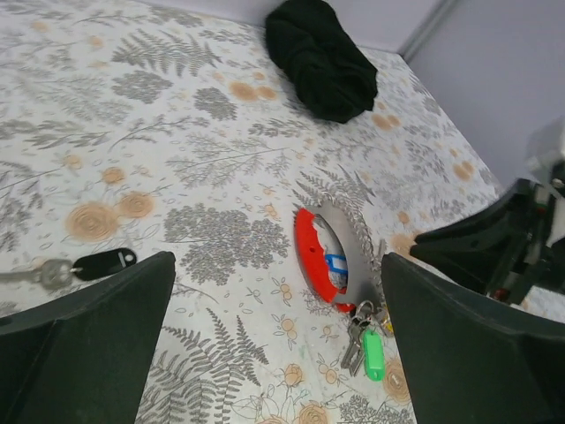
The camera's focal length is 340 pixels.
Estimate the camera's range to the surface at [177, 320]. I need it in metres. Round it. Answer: 0.28 metres
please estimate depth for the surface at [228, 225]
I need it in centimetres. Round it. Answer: 35 centimetres
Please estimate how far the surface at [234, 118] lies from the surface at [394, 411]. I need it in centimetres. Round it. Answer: 38 centimetres
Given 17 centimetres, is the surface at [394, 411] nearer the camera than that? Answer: no
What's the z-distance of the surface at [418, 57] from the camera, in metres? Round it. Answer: 0.86 metres
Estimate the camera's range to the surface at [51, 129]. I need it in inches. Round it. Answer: 13 inches
